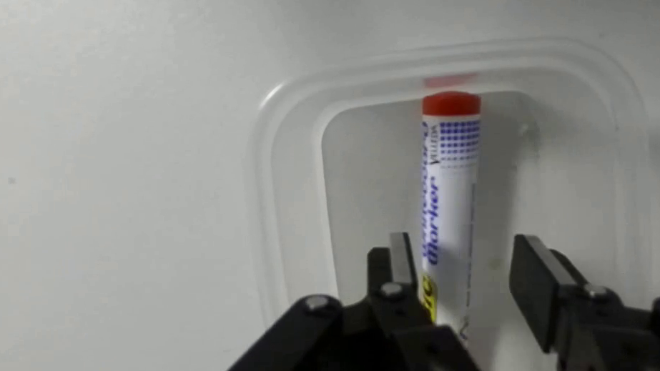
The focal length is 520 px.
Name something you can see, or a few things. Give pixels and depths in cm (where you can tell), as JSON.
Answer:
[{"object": "clear plastic bowl", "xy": [299, 185]}, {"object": "white marker", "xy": [450, 185], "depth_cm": 17.0}]

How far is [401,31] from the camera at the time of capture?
0.19 m

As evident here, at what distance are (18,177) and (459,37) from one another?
0.594ft

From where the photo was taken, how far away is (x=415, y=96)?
0.641ft

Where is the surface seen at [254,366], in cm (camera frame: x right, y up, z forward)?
(-1.4, -3.5, 10.0)

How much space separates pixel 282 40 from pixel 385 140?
0.172ft

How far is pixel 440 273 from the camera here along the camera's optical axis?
177 millimetres

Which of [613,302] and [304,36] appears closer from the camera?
[613,302]

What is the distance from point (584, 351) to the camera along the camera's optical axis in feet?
0.34

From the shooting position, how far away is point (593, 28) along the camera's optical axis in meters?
0.18

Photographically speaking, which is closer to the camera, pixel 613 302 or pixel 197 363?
pixel 613 302

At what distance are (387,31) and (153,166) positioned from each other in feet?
0.34

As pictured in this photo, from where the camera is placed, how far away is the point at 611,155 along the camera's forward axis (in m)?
0.19

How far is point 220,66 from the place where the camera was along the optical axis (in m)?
0.20

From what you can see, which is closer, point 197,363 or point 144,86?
point 144,86

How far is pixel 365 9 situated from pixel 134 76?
0.09m

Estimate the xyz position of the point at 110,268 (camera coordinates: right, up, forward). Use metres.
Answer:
(-0.091, -0.035, 0.226)

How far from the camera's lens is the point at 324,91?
19.9cm
